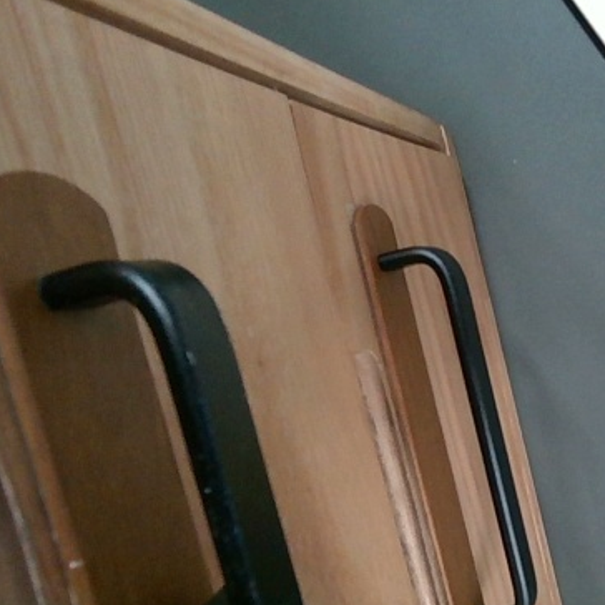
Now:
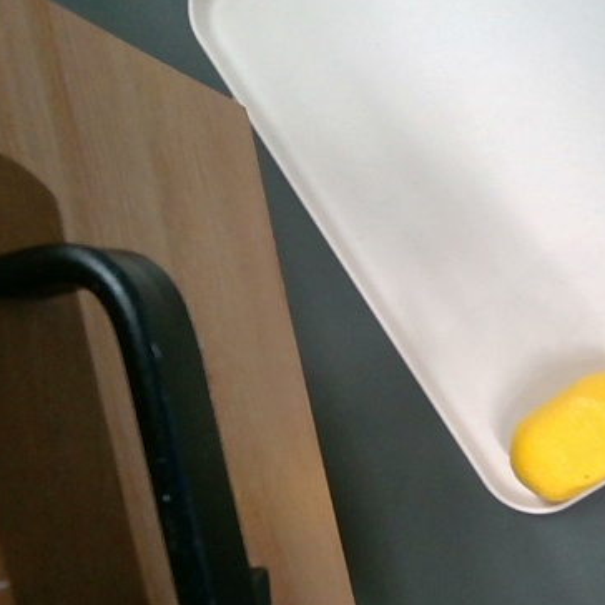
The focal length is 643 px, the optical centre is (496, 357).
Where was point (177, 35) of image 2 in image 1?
out of view
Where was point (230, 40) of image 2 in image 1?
out of view
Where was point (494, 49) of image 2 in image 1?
out of view
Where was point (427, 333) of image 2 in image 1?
out of view
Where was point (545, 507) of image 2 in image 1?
out of view
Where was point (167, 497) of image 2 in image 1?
on the gripper
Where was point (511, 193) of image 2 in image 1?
out of view
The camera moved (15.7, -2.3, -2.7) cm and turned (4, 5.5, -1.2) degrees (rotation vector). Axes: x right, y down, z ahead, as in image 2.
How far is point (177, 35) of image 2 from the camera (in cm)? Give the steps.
In image 1: out of view, so can't triangulate
Estimated depth ≈ 39.5 cm
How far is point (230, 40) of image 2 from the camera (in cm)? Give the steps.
In image 1: out of view, so can't triangulate
Estimated depth ≈ 38.5 cm
